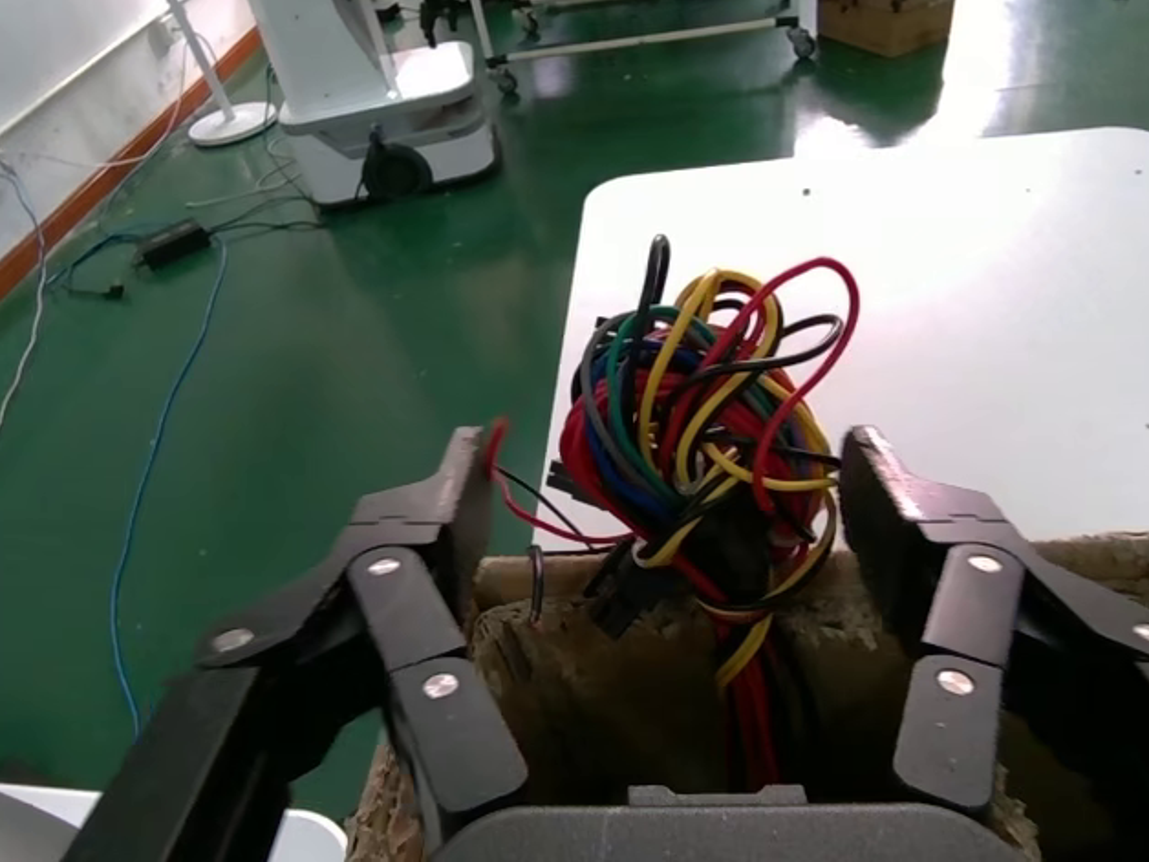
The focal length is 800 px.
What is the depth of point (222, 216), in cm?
251.1
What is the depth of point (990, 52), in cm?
227.9
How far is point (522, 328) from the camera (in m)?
1.851
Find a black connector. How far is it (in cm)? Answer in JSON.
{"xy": [180, 238], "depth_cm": 239.7}
